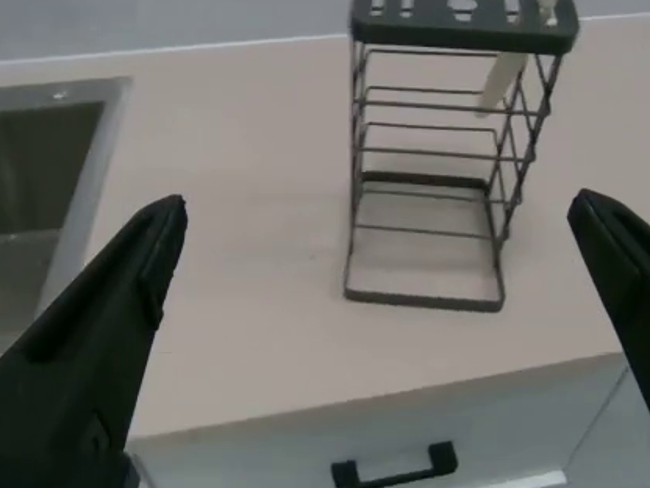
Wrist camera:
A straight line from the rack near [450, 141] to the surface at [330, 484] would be 0.339 m long.
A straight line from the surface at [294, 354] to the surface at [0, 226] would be 0.498 m long.
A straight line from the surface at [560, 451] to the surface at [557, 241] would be 0.201 m long.
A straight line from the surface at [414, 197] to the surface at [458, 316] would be 0.132 m long.
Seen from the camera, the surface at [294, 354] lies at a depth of 0.331 m.
